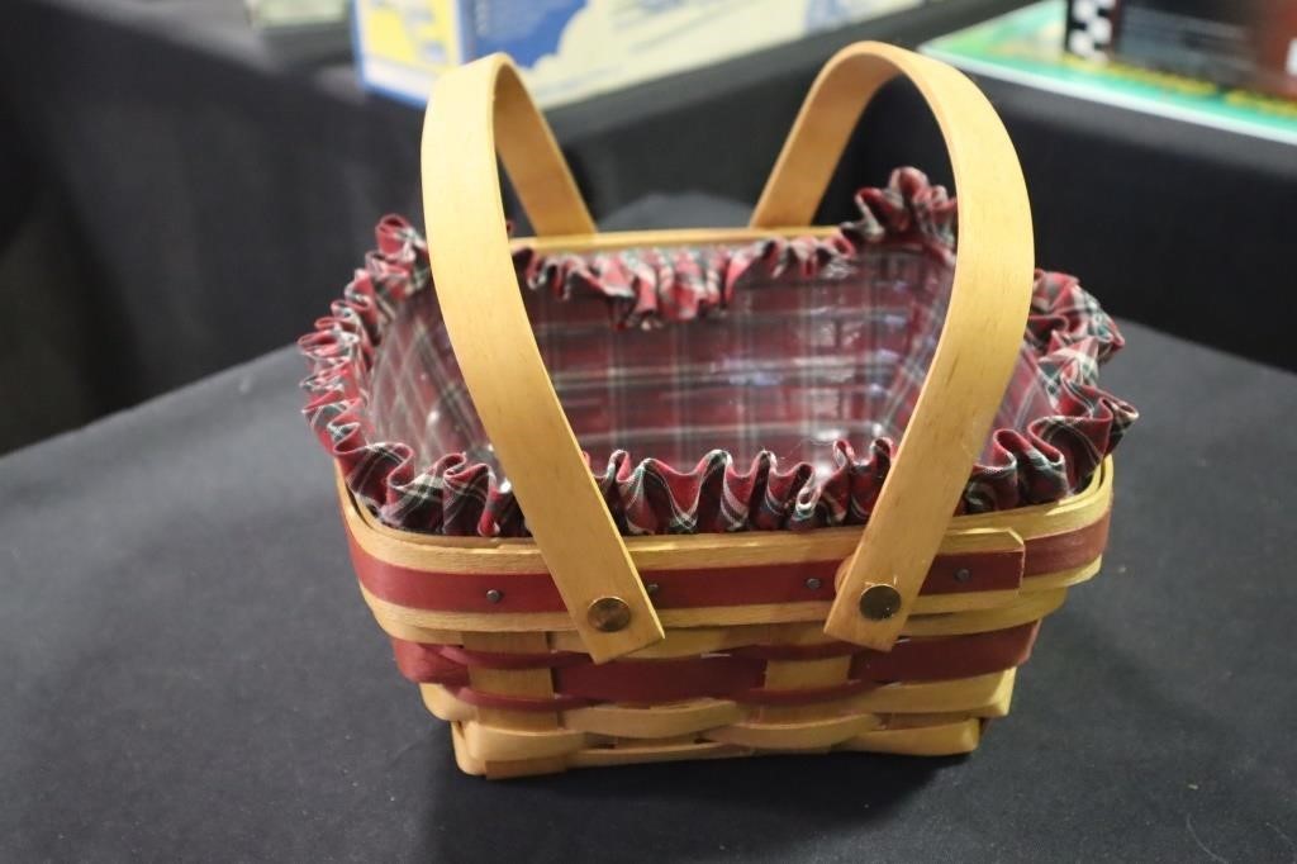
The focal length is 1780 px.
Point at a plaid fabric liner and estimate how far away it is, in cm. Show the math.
Location: (708, 376)
Opposite edges: (307, 389), (1117, 343)
Span in pixels = √((1117 − 307)² + (389 − 343)²) = 811 px
Physical span ≈ 29.6 cm
Depth = focal length × physical span / span in pixels = 1780 × 29.6 / 811 = 65.0 cm
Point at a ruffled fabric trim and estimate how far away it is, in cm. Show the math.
Location: (720, 474)
Opposite edges: (312, 395), (1096, 376)
Span in pixels = √((1096 − 312)² + (395 − 376)²) = 784 px
Physical span ≈ 22.3 cm
Depth = focal length × physical span / span in pixels = 1780 × 22.3 / 784 = 50.6 cm
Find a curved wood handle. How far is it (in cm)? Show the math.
Location: (965, 328)
Opposite edges: (898, 635), (913, 53)
Span in pixels = √((913 − 898)² + (635 − 53)²) = 582 px
Physical span ≈ 15.3 cm
Depth = focal length × physical span / span in pixels = 1780 × 15.3 / 582 = 46.8 cm
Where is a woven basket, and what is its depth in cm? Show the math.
Location: (706, 561)
Opposite edges: (336, 451), (1108, 451)
Span in pixels = 1108 − 336 = 772 px
Physical span ≈ 21.5 cm
Depth = focal length × physical span / span in pixels = 1780 × 21.5 / 772 = 49.6 cm
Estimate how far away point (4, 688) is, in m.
0.593
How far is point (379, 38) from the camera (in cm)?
85.6
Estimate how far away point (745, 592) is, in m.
0.485
